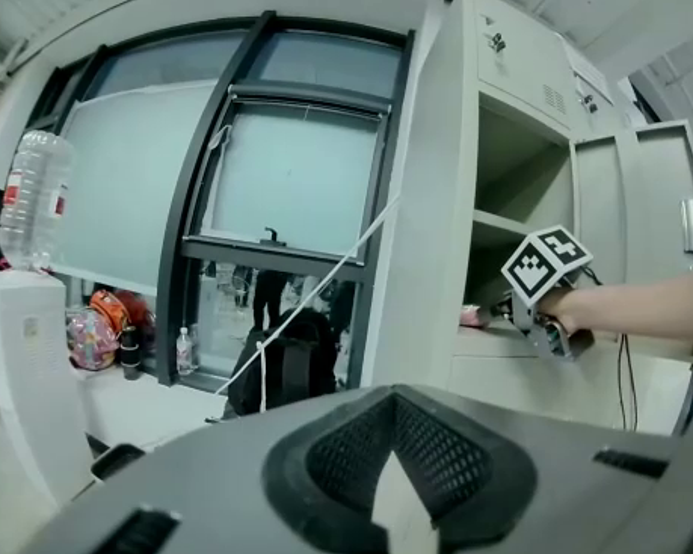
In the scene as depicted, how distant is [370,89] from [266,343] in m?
1.360

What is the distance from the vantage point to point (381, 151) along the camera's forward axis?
0.988 m

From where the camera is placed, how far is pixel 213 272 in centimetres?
111.3

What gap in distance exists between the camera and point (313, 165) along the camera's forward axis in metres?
1.040

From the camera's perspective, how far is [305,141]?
1.040m

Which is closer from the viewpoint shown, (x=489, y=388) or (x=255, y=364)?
(x=489, y=388)

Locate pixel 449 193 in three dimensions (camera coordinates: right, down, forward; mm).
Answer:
(155, -130, 314)

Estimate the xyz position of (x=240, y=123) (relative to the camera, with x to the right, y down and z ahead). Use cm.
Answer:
(-57.8, -79.1, 103.8)

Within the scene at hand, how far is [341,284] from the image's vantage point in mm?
1050

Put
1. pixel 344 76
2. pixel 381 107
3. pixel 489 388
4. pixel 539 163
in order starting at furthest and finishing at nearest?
pixel 344 76, pixel 381 107, pixel 539 163, pixel 489 388

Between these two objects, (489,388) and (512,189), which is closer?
(489,388)

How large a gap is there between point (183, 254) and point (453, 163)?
113.7 centimetres

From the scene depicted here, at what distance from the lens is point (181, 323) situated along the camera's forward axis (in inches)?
40.68

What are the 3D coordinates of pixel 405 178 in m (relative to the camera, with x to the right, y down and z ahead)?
(0.167, -0.292, 0.624)

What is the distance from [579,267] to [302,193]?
1054mm

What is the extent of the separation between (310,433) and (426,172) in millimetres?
494

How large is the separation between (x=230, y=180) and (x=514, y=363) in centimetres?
128.3

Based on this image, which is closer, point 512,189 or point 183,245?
point 512,189

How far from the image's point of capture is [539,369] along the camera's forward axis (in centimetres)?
28.9

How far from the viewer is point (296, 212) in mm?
1042

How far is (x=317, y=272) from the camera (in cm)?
98.9

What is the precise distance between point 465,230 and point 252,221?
989mm

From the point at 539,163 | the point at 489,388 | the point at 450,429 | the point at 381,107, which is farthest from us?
the point at 381,107
